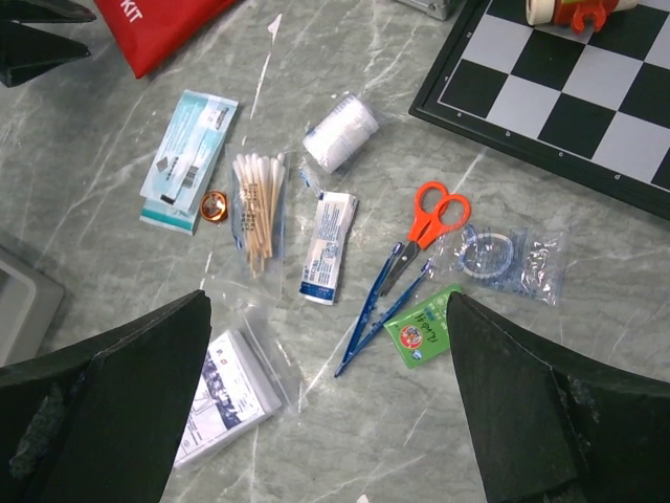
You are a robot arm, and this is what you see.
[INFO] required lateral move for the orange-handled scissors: right
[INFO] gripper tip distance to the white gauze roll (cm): 18.2
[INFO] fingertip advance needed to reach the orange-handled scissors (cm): 12.0
